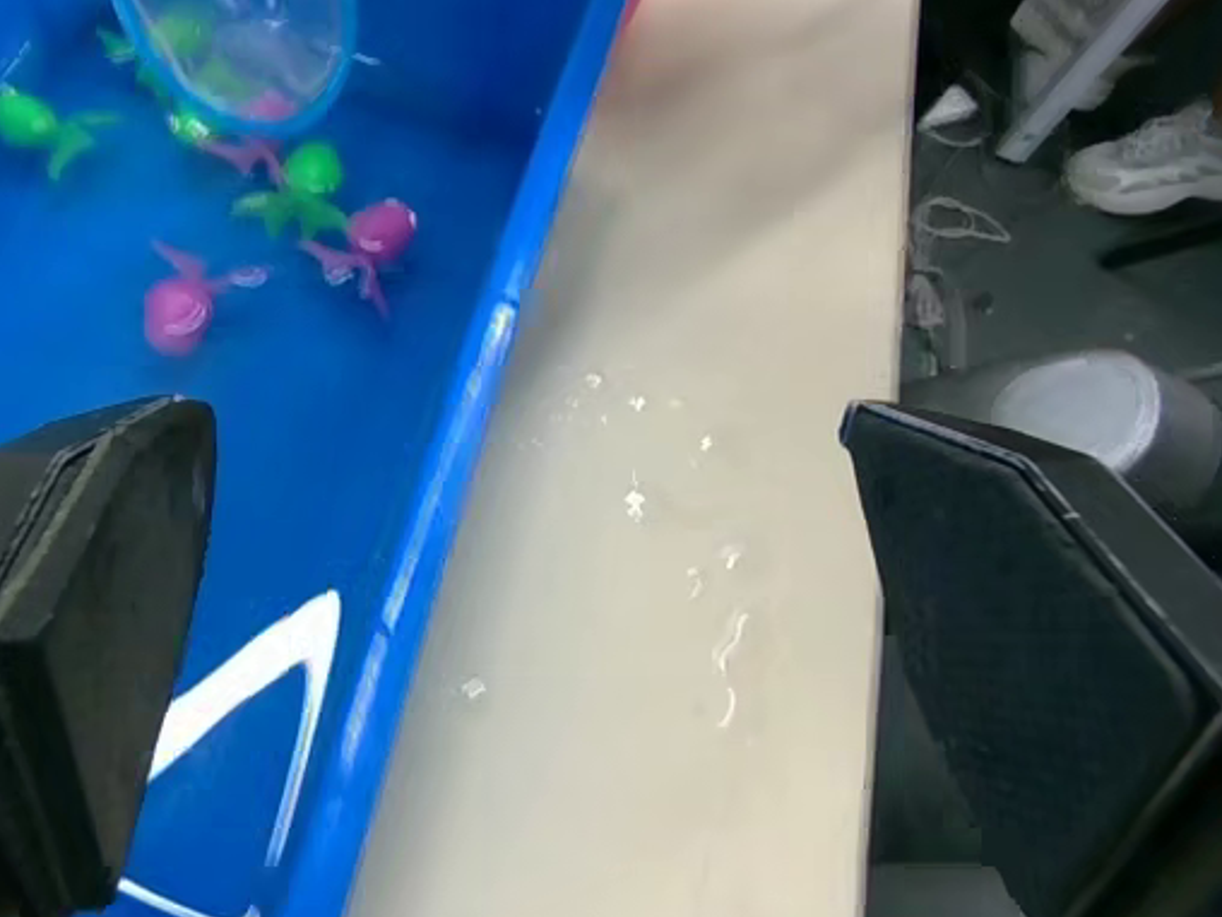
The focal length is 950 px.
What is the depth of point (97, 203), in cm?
28.6
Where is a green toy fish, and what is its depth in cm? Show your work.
Location: (313, 169)
Edge pixels: (270, 233), (341, 171)
Size in pixels = √((341 − 270)² + (233 − 171)²) = 94 px
True size ≈ 2.8 cm
Distance = focal length × true size / size in pixels = 950 × 2.8 / 94 = 28.3 cm
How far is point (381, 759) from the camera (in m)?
0.177
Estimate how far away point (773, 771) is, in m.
0.271
